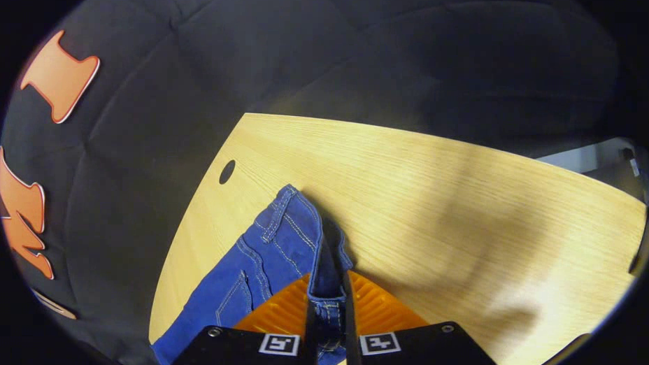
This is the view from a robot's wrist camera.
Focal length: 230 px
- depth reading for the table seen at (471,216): 13cm
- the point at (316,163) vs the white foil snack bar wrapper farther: White foil snack bar wrapper not visible
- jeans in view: True
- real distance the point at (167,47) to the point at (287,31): 29cm
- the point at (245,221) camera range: 30cm
